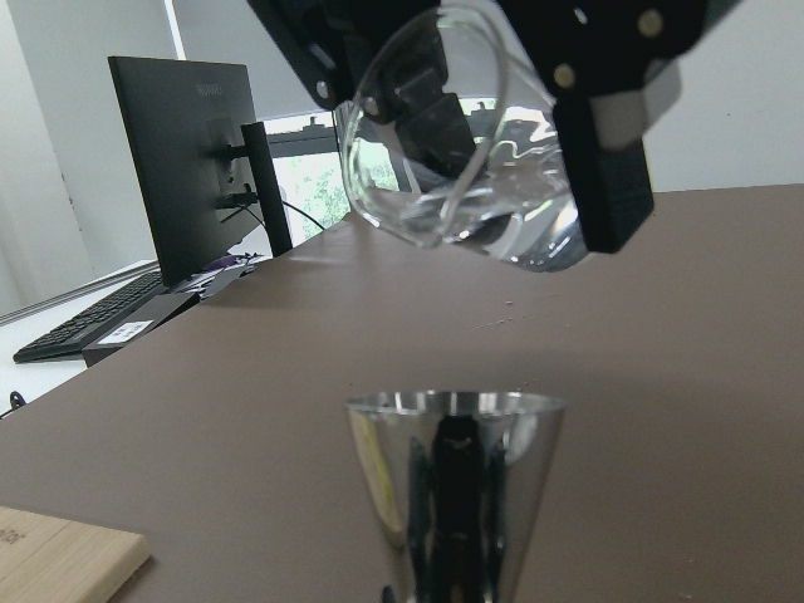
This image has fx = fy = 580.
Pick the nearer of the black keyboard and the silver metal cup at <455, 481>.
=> silver metal cup
